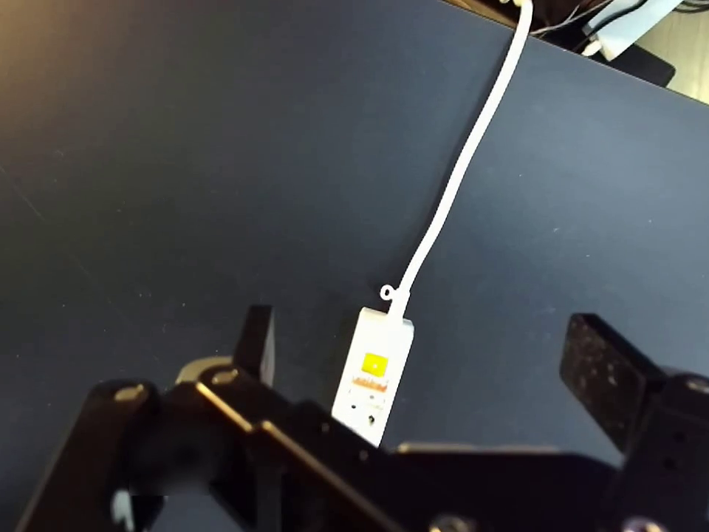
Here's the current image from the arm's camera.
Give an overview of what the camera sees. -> A dark gripper with two fingers is open above a dark, lightly scuffed tabletop. Between the fingers is what looks like a white power strip, with its cord running up to the table's edge. Beyond the edge, in the top right corner, some cables and other items are partly visible.
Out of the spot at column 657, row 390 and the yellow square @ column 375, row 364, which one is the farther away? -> yellow square @ column 375, row 364
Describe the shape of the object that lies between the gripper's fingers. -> It is a long, narrow rectangular block.
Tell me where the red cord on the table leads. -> The cord on the table is white rather than red, and it leads up past the table's far edge.
